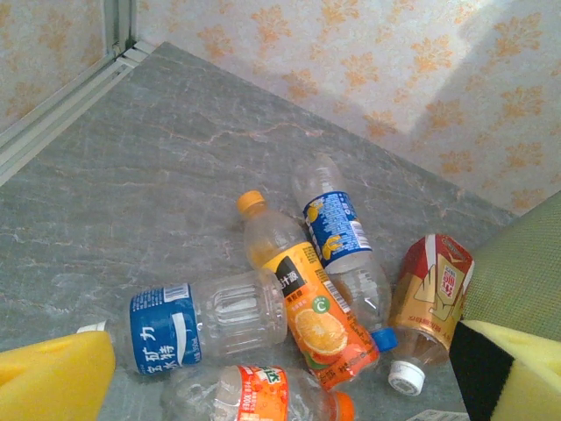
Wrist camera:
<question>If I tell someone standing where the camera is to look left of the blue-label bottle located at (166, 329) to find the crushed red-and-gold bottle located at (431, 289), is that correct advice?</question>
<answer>no</answer>
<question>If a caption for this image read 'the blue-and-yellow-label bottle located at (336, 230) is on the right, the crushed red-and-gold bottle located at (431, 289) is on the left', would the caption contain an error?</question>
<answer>yes</answer>
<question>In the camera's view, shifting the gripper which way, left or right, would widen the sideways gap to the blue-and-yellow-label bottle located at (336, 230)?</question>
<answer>left</answer>
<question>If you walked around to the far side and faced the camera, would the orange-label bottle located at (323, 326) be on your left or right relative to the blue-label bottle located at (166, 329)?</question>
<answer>left</answer>
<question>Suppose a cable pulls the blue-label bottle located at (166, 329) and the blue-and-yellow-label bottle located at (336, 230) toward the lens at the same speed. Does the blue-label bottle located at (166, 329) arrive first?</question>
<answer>yes</answer>
